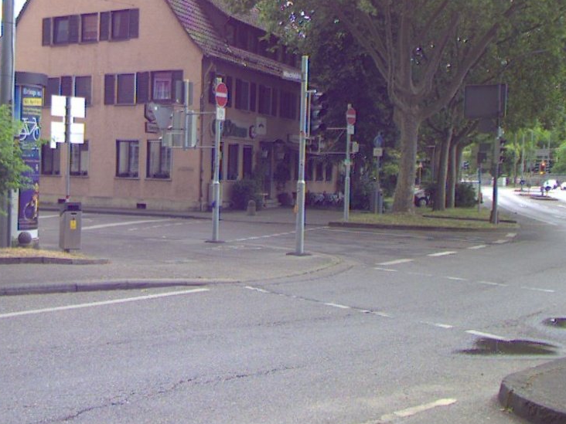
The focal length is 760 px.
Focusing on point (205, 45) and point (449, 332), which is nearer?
point (449, 332)

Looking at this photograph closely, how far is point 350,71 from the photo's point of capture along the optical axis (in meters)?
37.2

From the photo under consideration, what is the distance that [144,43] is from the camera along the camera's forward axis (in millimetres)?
33002

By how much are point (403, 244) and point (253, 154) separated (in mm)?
19229

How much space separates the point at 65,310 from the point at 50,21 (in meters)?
30.0

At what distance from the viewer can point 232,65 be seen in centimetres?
3533

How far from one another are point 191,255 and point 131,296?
594 cm

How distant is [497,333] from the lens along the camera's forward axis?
8.68 metres

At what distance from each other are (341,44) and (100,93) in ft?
38.3

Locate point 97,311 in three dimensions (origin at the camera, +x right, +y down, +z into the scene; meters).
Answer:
(-2.10, 1.10, 8.46)

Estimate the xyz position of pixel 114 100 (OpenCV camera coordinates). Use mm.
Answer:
(-7566, -4833, 33627)

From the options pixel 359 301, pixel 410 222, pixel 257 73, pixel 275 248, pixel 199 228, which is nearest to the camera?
pixel 359 301

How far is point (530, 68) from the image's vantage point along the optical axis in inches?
1685

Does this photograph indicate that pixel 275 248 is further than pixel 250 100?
No

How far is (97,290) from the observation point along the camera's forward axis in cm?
962

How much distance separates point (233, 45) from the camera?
120 feet

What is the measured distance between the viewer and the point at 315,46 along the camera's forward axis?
3678cm

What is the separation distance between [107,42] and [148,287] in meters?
25.8

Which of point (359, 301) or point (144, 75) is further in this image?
point (144, 75)

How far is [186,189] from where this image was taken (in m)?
32.6

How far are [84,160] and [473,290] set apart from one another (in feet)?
84.6

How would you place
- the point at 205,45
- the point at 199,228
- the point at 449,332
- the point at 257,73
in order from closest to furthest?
the point at 449,332 → the point at 199,228 → the point at 205,45 → the point at 257,73

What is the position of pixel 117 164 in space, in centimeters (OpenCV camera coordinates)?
(-750, -210, 3405)
